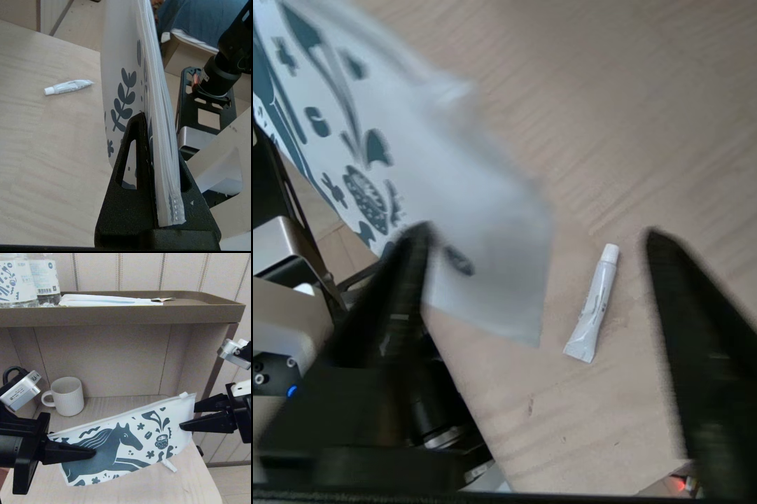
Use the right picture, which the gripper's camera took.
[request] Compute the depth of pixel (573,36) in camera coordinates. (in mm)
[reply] Pixel (573,36) sits about 355 millimetres away.
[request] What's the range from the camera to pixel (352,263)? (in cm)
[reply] 124.4 centimetres.
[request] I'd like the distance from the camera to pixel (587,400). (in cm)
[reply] Its depth is about 27.3 centimetres.
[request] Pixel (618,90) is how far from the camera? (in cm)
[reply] Roughly 33.3 centimetres.
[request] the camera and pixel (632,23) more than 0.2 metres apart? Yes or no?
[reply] Yes
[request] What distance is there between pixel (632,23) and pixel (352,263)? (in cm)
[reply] Just about 105.9 centimetres.
